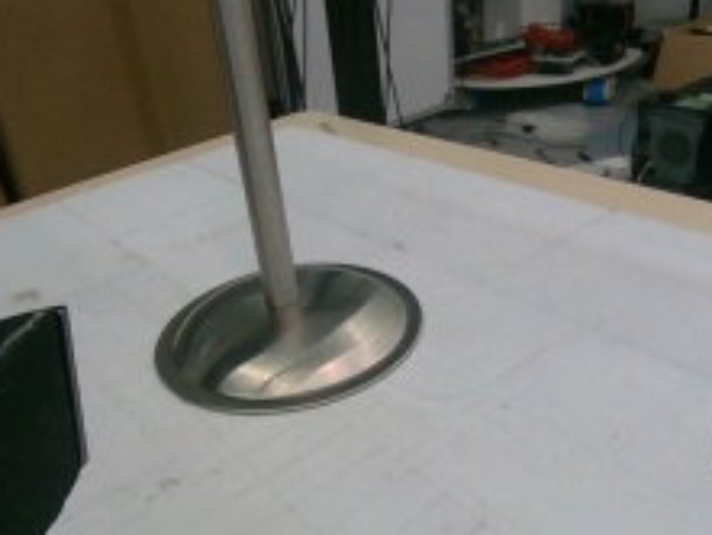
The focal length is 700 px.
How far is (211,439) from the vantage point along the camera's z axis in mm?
310

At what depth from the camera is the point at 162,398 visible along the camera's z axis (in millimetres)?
343

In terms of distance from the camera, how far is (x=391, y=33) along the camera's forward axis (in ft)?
9.128

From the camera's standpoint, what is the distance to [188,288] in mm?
446

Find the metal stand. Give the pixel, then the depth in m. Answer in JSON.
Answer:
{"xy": [291, 333], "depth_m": 0.371}

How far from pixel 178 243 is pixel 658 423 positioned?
0.353 meters

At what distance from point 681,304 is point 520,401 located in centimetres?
11.8

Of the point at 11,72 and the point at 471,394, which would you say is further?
the point at 11,72

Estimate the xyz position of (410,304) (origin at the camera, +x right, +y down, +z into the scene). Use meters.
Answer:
(0.030, 0.021, 0.393)

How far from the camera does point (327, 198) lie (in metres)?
0.560

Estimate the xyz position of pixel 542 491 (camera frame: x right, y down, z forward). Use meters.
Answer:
(0.070, 0.084, 0.261)

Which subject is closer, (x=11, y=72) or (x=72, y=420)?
(x=72, y=420)

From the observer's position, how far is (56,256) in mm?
524

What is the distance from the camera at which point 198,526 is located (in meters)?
0.263

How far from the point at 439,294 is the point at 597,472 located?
15.7 cm

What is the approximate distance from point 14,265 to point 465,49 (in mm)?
3122

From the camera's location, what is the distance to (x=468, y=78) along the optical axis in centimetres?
318.3
